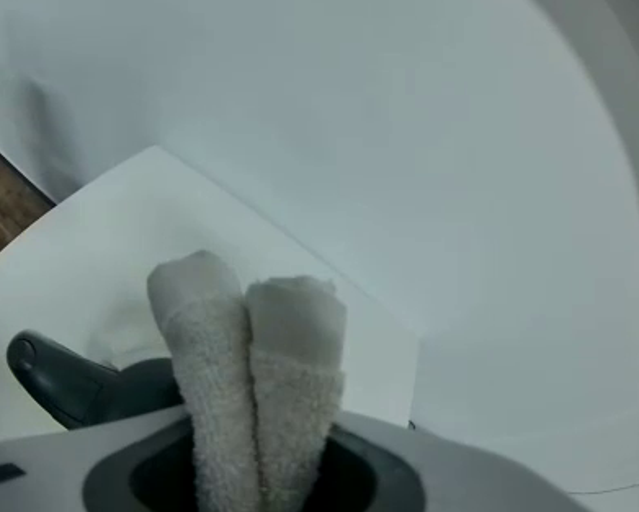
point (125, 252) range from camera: 30.3 centimeters
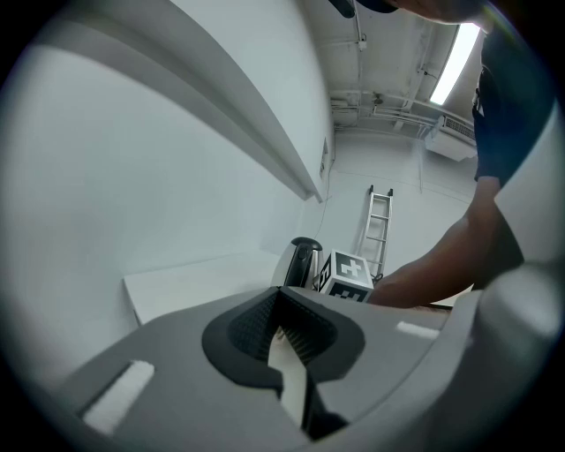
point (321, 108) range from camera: 114.8 centimeters
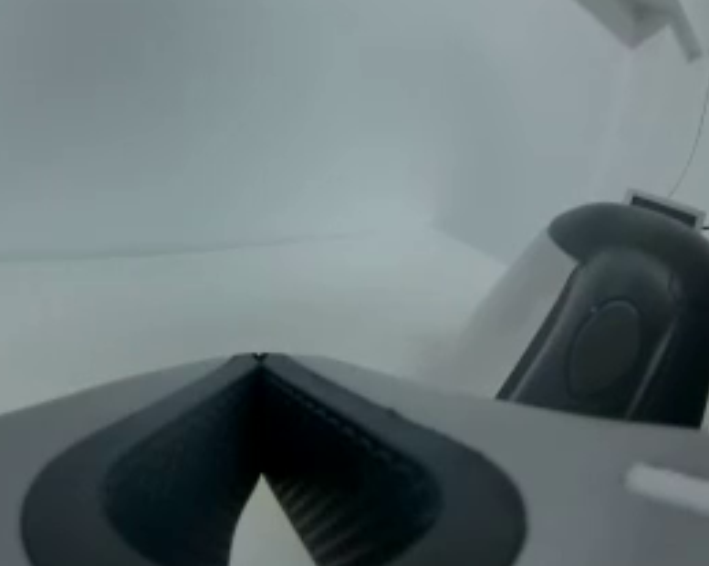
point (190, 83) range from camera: 37.7 centimeters
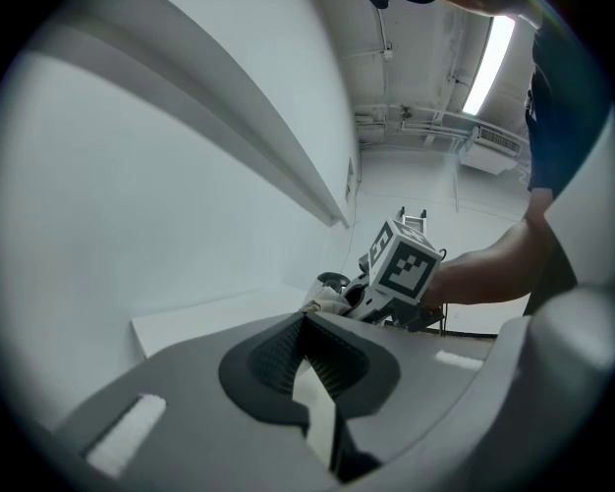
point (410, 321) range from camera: 15.8 centimeters
